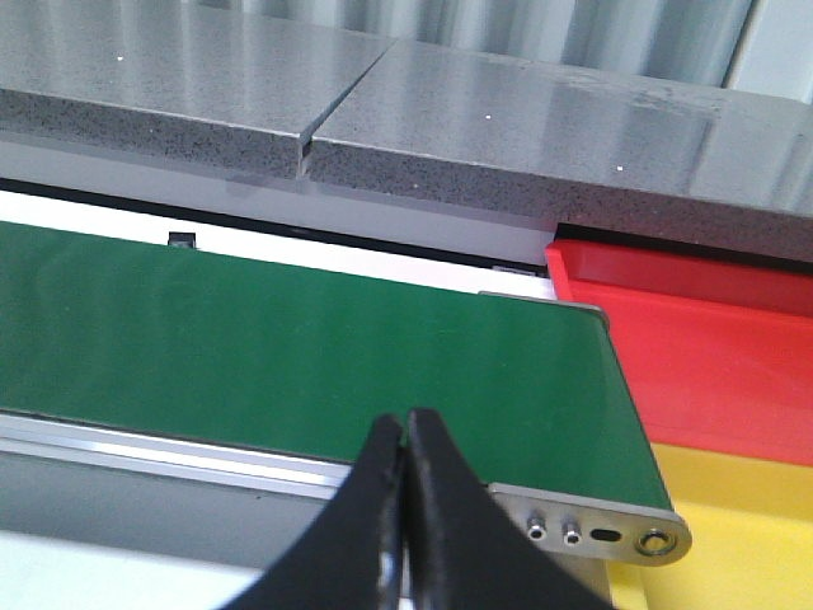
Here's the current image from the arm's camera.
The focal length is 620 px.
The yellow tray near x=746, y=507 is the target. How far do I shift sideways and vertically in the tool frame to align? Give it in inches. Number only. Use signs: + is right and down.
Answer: 7.1, 6.2
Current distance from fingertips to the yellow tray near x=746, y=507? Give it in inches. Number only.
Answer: 11.7
